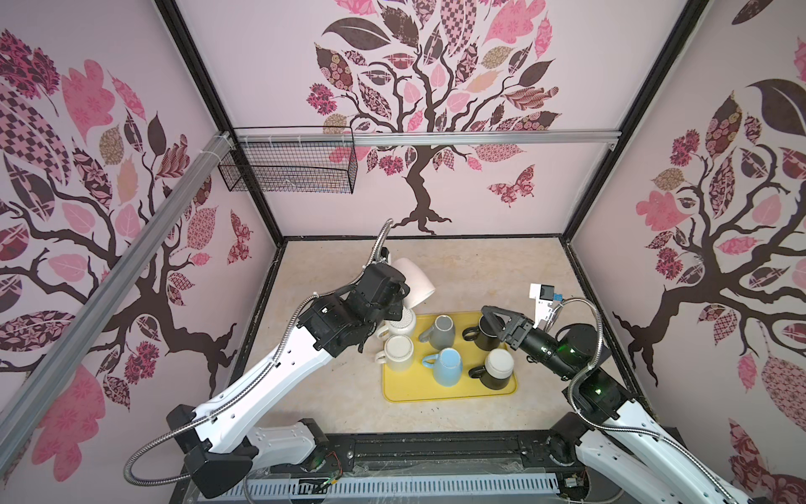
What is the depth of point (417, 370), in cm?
89.7
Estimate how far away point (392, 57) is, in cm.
79.3
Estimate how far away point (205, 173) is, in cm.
78.9
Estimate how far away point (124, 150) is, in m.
0.600
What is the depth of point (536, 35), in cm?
76.2
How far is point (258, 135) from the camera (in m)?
0.933
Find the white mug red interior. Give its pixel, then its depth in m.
(397, 349), 0.851 m
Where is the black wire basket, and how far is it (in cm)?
(277, 156), 96.0 cm
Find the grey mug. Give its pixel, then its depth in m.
(440, 336), 0.880 m
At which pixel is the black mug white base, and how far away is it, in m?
(497, 370), 0.789 m
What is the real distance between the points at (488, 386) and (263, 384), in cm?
63.9
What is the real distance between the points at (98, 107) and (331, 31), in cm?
50.5
